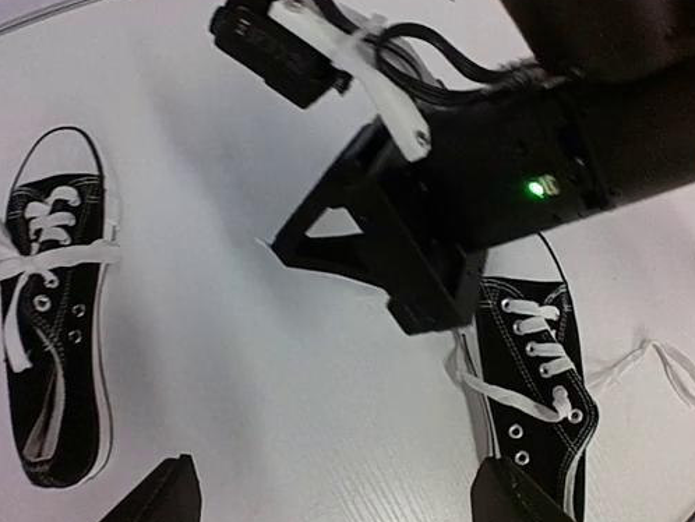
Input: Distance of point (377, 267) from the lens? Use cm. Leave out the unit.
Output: 17.1
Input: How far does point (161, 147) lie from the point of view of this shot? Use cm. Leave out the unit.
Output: 35.3
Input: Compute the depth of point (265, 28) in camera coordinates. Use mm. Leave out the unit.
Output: 157
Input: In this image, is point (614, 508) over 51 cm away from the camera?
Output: no
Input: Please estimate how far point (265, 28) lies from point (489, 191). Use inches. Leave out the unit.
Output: 3.9
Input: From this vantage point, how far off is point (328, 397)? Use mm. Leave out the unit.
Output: 299
